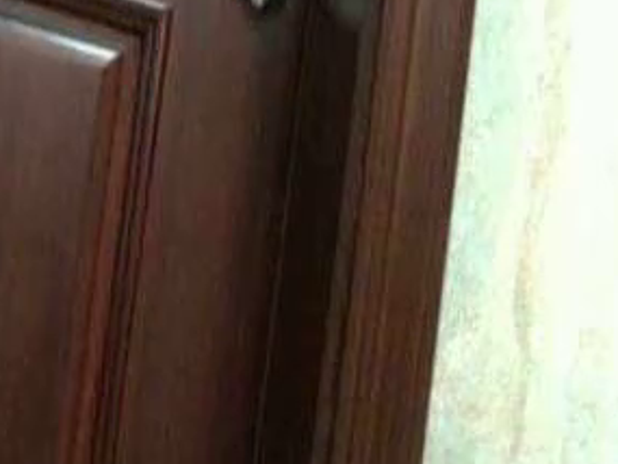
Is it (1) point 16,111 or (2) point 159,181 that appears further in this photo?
(2) point 159,181

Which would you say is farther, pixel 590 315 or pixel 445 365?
pixel 590 315

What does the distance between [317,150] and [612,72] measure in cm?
24.2

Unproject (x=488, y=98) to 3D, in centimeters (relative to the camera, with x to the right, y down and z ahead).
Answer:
(13.0, -7.3, 56.2)

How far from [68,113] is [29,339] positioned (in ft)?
0.44

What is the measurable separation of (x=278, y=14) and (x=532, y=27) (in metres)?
0.19

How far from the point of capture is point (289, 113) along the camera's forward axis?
59.3 cm

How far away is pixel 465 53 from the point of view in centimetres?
52.3

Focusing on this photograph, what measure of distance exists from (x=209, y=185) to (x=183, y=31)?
9.4 centimetres

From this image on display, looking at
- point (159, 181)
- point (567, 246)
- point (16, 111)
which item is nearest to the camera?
point (16, 111)

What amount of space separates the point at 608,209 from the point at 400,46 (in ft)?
0.70

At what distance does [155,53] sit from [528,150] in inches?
11.47

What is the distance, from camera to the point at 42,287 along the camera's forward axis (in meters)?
0.51

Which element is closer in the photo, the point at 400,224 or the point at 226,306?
the point at 400,224

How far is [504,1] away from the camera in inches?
22.47

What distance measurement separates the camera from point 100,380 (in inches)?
20.63

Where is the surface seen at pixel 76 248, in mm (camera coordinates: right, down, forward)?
(-178, 9, 519)

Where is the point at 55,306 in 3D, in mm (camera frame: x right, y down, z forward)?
(-193, 42, 510)

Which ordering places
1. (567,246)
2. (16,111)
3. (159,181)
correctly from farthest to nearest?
(567,246), (159,181), (16,111)

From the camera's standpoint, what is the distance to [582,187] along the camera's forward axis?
0.60 metres

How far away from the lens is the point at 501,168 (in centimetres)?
56.5

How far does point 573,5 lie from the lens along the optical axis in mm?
599

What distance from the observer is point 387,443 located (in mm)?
491
